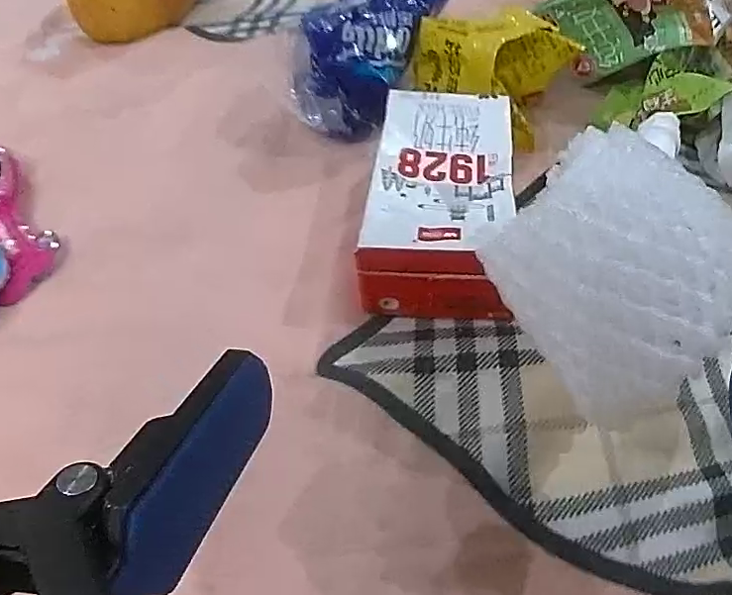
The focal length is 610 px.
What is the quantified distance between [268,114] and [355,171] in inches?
2.36

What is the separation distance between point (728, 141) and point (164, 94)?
262mm

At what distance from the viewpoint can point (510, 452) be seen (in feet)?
0.510

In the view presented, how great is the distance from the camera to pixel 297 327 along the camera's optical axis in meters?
0.189

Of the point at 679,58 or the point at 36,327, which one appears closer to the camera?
the point at 36,327

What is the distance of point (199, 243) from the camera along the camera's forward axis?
216mm

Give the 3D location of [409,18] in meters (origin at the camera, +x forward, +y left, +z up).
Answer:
(0.247, -0.016, 0.121)

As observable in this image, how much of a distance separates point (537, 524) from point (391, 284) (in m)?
0.080

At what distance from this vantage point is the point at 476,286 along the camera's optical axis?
17.5 centimetres

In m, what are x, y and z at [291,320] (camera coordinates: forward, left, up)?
(0.192, 0.023, -0.007)

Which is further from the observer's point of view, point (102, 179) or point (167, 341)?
point (102, 179)

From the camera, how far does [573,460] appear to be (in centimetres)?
15.1

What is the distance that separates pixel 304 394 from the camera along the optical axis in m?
0.173

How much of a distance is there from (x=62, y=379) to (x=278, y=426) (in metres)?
0.074

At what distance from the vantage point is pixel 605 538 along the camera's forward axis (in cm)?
13.6

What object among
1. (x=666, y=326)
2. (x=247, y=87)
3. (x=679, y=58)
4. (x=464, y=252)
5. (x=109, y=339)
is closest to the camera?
(x=666, y=326)

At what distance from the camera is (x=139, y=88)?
0.956 feet

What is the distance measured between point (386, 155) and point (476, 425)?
0.092 metres

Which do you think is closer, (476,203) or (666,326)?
(666,326)

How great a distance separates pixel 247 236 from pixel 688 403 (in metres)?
0.156

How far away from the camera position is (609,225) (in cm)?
12.5

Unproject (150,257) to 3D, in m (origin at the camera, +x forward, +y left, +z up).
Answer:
(0.212, 0.079, 0.012)

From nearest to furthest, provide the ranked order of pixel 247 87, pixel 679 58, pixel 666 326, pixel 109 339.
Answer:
1. pixel 666 326
2. pixel 109 339
3. pixel 679 58
4. pixel 247 87
